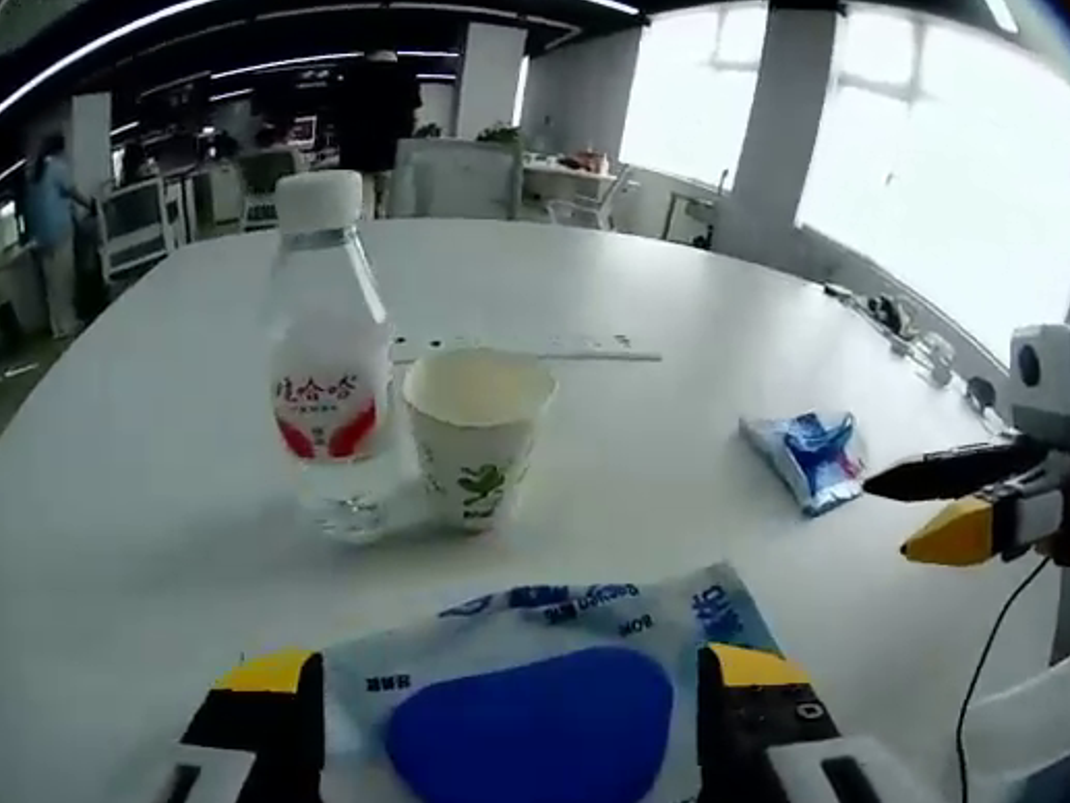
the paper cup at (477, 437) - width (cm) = 6
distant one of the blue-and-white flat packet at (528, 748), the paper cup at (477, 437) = paper cup
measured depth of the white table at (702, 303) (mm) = 606
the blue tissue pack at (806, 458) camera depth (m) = 0.30
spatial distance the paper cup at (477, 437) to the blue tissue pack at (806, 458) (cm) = 28
